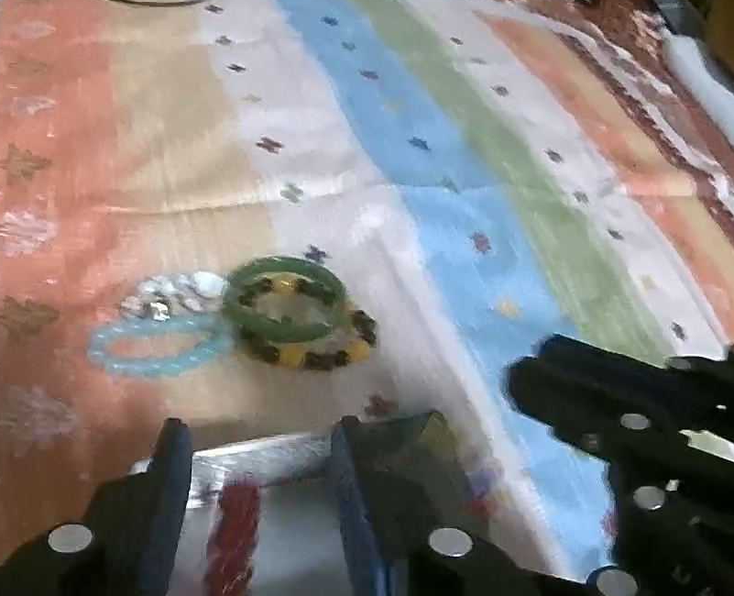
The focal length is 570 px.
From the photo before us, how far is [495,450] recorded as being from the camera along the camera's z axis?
1.078ft

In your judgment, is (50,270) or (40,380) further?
(50,270)

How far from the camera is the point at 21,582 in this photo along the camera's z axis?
2.40 inches

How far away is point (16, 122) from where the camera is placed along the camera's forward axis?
0.354 meters

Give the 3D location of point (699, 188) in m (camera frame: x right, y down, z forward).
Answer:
(0.489, -0.153, 0.704)

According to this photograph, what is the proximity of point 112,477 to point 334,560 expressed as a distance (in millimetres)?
117

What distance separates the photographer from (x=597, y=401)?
144 mm

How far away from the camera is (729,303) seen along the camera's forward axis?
1.805 ft

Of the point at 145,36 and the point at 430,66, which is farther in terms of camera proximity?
the point at 430,66

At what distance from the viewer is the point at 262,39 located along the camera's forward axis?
530mm

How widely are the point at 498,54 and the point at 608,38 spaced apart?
17.51 inches

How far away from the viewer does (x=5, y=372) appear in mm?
247

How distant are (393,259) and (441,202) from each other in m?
0.087

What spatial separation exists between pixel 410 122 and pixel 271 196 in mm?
188

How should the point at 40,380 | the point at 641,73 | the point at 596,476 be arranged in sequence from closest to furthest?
the point at 40,380 < the point at 596,476 < the point at 641,73

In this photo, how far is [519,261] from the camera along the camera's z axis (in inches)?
17.56

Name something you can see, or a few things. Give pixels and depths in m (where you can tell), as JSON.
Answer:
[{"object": "yellow-and-dark bead bracelet", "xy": [306, 353]}, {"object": "white strip", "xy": [729, 106], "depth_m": 0.896}, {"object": "red bead bracelet", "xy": [233, 564]}, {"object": "striped cloth", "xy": [33, 208], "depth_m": 0.317}, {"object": "light blue bead bracelet", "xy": [155, 340]}, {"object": "silvery bracelet", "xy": [174, 295]}]

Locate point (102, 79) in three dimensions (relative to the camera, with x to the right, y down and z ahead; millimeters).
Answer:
(-219, -189, 416)
